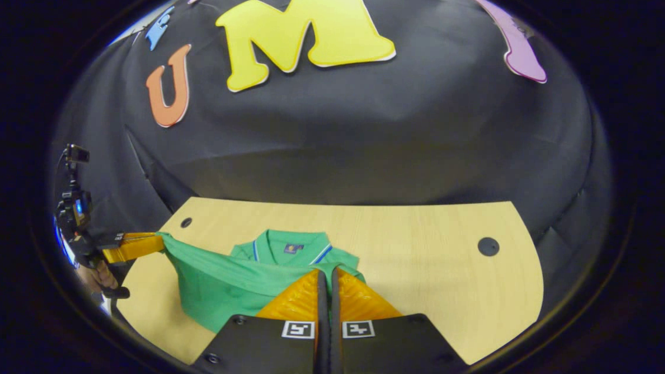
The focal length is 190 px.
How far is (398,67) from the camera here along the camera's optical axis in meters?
0.237

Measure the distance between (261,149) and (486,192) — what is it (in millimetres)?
558

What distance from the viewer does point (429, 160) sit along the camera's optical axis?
335 mm

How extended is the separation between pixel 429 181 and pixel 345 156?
0.629ft

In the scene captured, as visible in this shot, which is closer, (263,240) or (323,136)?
(323,136)

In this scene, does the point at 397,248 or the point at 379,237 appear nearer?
the point at 397,248

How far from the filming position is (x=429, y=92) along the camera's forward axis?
9.76 inches

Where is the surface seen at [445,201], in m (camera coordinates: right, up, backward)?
(0.276, -0.038, -0.398)

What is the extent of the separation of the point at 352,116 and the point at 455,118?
7.50 inches

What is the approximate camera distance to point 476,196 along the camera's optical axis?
36.4 centimetres

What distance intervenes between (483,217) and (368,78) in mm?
420

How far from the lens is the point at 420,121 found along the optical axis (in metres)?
0.287

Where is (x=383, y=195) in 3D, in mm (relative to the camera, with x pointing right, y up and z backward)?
(118, -22, -425)

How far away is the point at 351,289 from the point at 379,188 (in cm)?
33.2

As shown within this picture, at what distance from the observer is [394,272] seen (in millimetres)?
288

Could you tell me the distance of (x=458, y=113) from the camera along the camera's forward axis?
10.10 inches

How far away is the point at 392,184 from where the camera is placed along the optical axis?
1.301 feet

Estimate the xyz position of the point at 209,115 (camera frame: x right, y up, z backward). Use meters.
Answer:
(-0.310, 0.206, -0.369)

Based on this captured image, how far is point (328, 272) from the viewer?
0.415 ft

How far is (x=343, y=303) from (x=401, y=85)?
1.092ft
